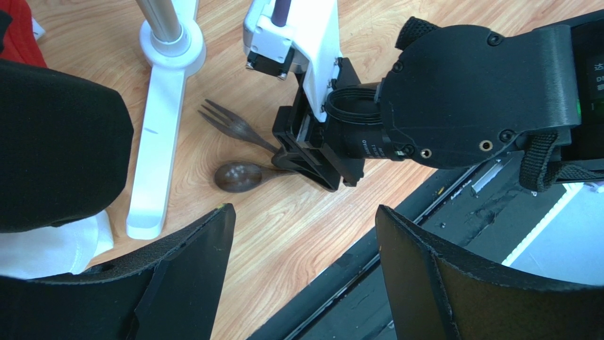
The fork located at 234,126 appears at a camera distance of 12.6 in.
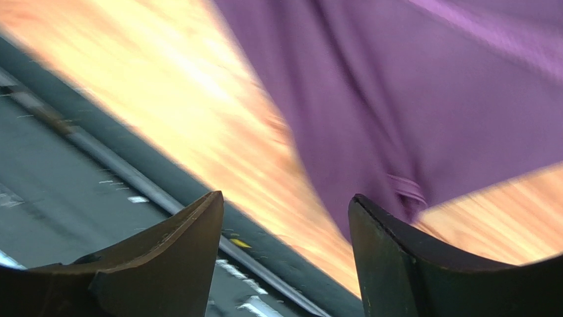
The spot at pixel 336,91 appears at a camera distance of 7.0 in.
